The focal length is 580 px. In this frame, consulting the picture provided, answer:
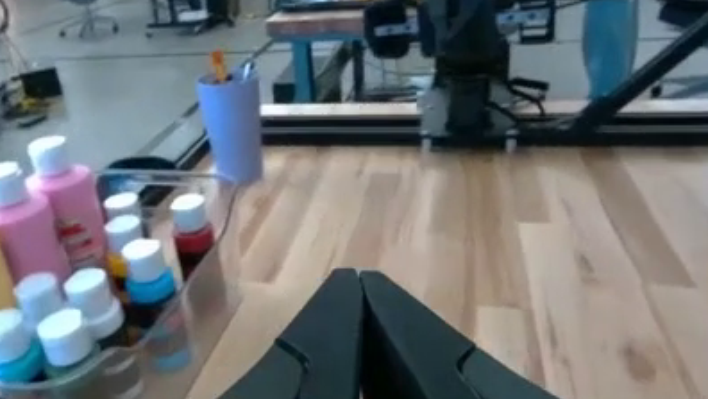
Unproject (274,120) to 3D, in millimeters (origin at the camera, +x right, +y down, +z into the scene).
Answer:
(-122, -119, 874)

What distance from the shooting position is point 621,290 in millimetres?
498

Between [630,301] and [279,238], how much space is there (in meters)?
0.323

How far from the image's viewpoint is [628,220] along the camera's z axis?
59.9 cm

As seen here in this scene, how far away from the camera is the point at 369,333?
0.087 metres

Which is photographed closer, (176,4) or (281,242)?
(281,242)

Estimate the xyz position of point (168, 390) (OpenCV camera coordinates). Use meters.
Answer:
(-0.135, 0.139, 0.408)

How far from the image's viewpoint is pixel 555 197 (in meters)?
0.650

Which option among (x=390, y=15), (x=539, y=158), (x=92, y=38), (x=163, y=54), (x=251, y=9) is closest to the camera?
(x=390, y=15)

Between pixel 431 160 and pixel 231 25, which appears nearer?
pixel 431 160

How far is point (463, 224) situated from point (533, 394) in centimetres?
55.1

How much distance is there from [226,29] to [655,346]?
5548 mm

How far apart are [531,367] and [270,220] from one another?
32.0 cm

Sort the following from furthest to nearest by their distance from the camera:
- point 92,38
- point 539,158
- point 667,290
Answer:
1. point 92,38
2. point 539,158
3. point 667,290

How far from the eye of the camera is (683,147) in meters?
0.755

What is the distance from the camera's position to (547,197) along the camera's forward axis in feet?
2.136

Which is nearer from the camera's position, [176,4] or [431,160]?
[431,160]

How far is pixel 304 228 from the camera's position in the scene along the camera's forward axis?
0.619 m

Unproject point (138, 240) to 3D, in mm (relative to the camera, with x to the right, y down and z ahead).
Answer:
(-163, 31, 426)

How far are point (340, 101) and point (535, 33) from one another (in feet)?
6.289

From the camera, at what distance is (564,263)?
1.759 feet

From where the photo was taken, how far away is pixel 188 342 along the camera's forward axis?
0.432 m

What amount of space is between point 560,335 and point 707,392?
0.318 ft
